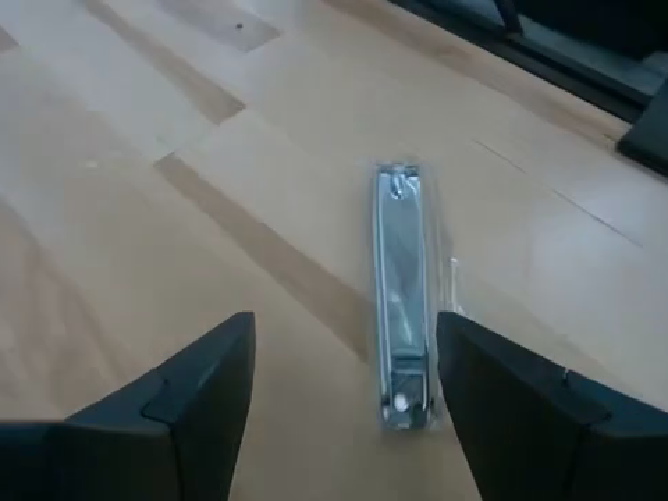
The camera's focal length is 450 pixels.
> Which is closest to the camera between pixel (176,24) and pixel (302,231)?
Pixel (302,231).
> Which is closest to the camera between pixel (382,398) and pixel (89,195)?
Pixel (382,398).
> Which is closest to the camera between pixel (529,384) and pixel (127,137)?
Pixel (529,384).
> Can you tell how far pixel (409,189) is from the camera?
14.6 cm.
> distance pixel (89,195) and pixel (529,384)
14.1 cm.
